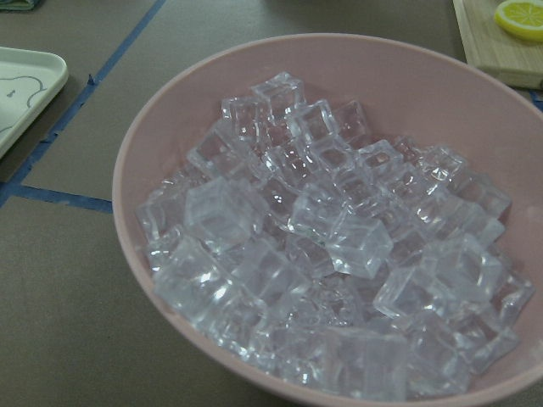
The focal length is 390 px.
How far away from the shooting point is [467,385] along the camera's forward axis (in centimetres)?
14.0

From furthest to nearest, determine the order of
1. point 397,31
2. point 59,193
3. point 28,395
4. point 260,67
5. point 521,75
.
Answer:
point 397,31, point 521,75, point 59,193, point 260,67, point 28,395

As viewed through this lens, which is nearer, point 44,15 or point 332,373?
point 332,373

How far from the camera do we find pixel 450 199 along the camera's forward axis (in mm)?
201

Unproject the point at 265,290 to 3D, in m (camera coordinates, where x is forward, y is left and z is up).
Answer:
(0.162, 0.003, -0.035)

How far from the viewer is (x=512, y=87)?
0.37 m

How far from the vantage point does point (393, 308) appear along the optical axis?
0.552 ft

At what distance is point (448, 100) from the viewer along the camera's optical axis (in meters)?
0.24

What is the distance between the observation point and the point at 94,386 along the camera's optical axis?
0.20 m

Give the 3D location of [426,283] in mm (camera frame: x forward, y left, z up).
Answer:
(171, -67, -34)

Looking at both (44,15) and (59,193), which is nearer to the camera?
(59,193)

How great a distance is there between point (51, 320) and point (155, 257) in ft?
0.37

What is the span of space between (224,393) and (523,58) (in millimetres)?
393

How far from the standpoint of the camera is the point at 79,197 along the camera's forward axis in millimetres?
275

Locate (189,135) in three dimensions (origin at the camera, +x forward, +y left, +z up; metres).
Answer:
(0.223, 0.047, 0.040)

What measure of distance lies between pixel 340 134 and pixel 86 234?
17.7 cm

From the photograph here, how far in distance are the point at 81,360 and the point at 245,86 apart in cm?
18.0

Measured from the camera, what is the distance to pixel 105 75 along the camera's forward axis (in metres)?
0.36

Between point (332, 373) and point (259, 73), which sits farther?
point (259, 73)

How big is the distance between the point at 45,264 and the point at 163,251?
0.13m

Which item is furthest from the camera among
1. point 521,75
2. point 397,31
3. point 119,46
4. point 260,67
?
point 397,31

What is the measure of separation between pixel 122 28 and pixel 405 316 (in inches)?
15.82

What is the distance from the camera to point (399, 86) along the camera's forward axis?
9.82 inches
